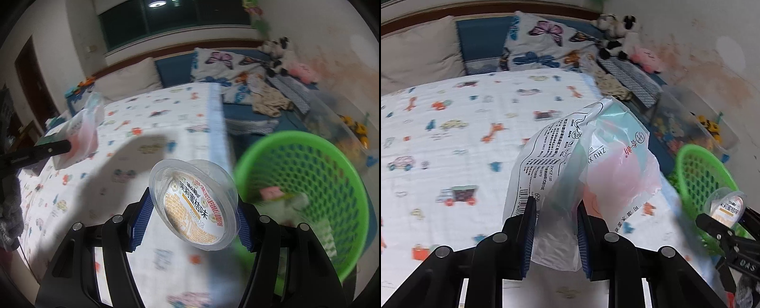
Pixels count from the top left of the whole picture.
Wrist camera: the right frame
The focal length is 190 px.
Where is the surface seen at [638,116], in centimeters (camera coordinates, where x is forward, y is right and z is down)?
(101.0, 38.0, -20.8)

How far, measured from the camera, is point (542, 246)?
0.401 feet

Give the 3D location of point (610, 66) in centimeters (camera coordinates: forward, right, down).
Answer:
(114.2, 27.1, -57.3)

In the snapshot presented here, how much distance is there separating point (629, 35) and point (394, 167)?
4.353 ft

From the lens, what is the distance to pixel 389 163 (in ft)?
0.65

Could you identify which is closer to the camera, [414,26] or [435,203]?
[435,203]

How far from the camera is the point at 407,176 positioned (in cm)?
19.5

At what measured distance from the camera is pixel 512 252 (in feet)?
0.22

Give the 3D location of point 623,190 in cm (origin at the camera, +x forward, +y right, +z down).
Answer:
(13.9, 4.0, 2.7)

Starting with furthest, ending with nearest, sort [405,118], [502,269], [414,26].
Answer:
[414,26] → [405,118] → [502,269]

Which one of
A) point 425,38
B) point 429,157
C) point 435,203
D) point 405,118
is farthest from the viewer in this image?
point 425,38

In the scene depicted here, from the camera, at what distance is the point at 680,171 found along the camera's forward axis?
0.981ft

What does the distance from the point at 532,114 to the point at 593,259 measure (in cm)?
30.6

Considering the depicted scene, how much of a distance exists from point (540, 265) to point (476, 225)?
0.09m

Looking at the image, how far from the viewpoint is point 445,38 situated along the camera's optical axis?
691 millimetres

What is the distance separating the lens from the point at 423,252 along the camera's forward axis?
144 millimetres

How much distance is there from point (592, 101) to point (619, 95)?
27.45 inches

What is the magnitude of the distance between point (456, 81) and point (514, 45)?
685mm

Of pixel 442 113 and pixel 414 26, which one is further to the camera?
pixel 414 26

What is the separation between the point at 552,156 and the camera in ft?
0.42

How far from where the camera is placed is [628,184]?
0.14 meters

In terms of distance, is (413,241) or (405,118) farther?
(405,118)

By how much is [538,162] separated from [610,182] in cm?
5.4
